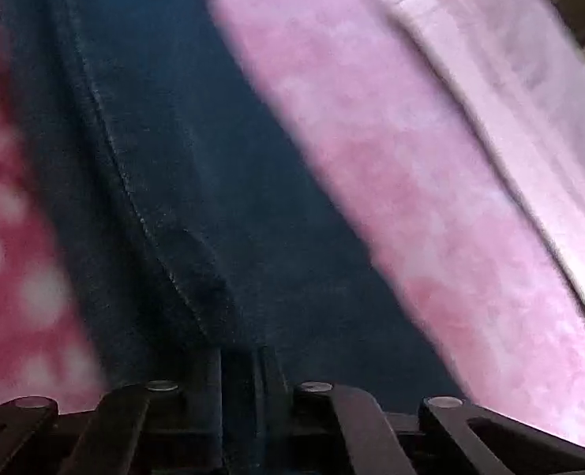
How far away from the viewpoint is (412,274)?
1.220 ft

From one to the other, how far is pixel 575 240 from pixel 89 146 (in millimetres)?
648

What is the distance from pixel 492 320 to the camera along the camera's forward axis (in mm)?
451

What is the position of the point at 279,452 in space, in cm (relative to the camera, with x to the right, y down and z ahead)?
(-0.2, 3.7, 9.6)

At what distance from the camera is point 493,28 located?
2.350 ft

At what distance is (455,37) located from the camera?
72.5 centimetres

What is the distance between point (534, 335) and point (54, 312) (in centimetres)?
47.4

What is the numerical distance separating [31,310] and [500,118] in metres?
0.677

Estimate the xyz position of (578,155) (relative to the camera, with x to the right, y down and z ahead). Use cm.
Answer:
(36.8, -10.2, 68.7)

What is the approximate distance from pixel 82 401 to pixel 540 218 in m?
0.662

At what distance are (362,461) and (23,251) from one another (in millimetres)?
123

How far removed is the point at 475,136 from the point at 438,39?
139 millimetres

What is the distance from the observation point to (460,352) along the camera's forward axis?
370mm

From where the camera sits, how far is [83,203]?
0.564 feet

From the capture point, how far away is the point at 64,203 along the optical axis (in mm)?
170

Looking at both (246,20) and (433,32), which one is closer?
(246,20)

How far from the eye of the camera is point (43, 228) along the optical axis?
6.49 inches

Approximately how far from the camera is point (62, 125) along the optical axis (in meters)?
0.179

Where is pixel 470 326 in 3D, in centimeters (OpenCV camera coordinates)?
(12.8, 6.4, 40.6)
